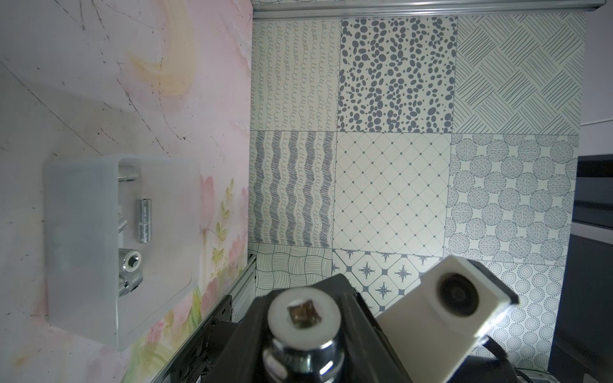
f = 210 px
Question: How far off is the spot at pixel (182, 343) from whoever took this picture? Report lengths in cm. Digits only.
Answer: 36.0

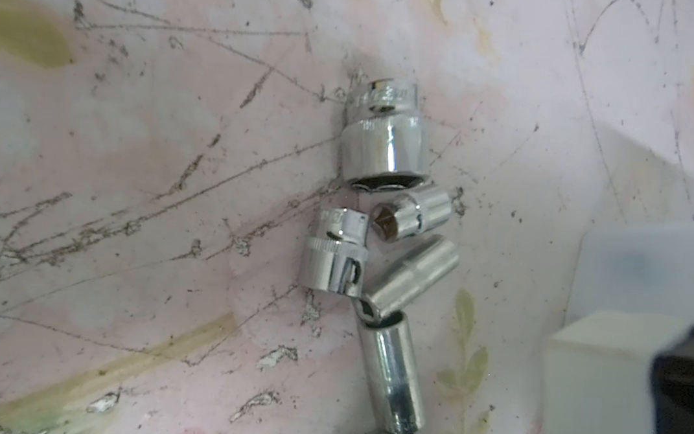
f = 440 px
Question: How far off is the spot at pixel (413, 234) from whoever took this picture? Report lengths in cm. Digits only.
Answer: 18.8

